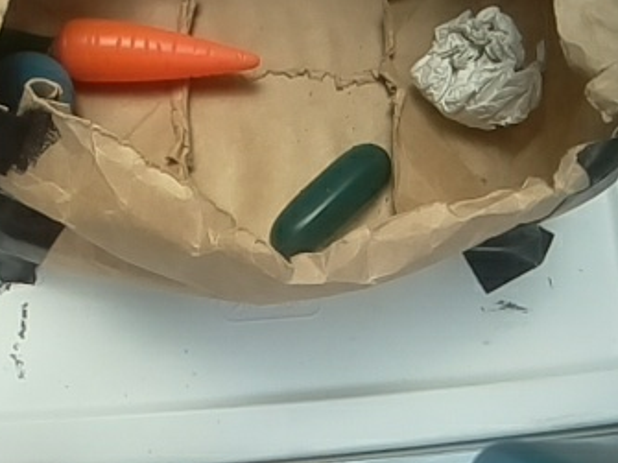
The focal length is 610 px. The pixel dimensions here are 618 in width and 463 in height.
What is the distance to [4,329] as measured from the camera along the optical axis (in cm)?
27.7

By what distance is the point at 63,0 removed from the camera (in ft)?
1.01

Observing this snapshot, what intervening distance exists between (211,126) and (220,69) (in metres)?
0.03

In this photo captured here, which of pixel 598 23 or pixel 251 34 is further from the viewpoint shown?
pixel 251 34

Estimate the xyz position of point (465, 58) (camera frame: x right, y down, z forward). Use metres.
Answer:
(0.072, -0.080, 0.301)

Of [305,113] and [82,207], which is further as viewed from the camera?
[305,113]

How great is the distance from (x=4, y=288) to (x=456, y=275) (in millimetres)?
223

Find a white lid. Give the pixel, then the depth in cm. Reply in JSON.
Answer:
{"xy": [257, 358], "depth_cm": 29.1}

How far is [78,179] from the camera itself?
176 mm

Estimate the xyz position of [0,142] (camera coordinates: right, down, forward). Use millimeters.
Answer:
(-91, -27, 173)

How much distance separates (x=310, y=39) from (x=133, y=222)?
0.19 m

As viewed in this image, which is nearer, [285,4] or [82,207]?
[82,207]

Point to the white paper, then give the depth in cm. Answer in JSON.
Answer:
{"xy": [478, 65], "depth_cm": 29.6}

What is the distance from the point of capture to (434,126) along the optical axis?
314 mm

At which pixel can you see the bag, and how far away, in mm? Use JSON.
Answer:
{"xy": [185, 231], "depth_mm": 169}

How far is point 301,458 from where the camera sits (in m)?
0.29

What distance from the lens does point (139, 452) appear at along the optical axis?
0.28 m

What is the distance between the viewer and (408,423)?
296 mm

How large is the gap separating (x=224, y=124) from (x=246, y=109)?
14 mm

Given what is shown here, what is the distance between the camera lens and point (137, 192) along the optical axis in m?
0.17
